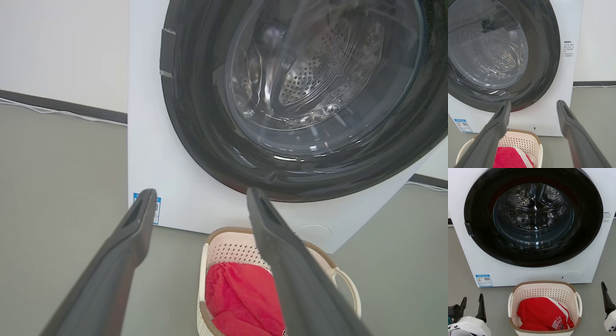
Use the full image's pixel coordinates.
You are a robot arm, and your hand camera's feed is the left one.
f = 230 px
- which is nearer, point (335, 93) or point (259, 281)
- Point (335, 93)
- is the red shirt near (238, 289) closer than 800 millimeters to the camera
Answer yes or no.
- Yes
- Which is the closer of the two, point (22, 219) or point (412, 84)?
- Point (412, 84)
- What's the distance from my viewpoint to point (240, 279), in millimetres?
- 501 millimeters
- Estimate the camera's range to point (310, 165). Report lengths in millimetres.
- 466 millimeters
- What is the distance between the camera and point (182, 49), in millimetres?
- 325 millimeters
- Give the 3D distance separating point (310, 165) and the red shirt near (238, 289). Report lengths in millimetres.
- 292 millimeters
